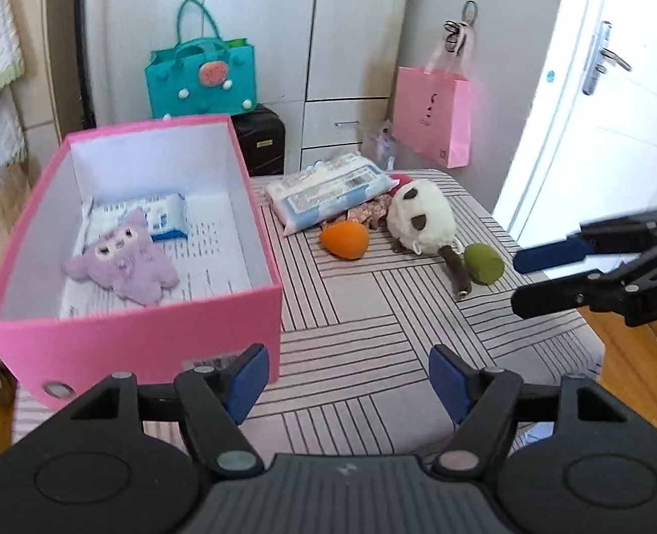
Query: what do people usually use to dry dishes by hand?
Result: a tea towel
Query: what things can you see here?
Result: pink box, purple plush, panda-like toy, packets, orange and green round items, teal bag, pink bag, black case, cabinets, door
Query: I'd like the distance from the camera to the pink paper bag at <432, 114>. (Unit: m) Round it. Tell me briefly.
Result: Depth: 1.02 metres.
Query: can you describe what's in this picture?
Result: a robot gripper is in front of a surface with a striped cover, holding a pink box with a purple plush inside, plus a panda-like toy, packets and a few small round items, with bags and cabinets behind.
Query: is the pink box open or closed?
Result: it's open at the top.
